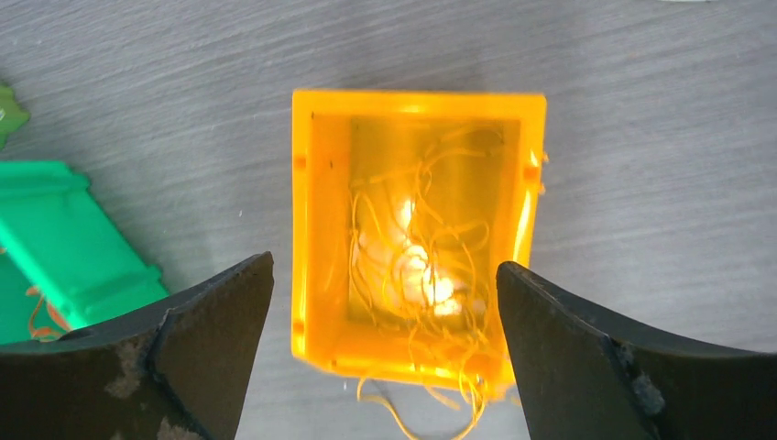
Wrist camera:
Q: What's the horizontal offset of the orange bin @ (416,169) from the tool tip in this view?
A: 2.0 centimeters to the right
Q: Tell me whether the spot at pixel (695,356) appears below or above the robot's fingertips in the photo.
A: below
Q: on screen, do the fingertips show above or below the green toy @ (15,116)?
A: below
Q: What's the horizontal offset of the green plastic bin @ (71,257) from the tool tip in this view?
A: 20.5 centimeters to the left
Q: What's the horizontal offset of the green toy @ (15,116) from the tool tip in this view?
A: 28.3 centimeters to the left
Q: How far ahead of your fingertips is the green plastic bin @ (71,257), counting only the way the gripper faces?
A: roughly 6.2 centimeters
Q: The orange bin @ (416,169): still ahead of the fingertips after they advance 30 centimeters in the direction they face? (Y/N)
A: N
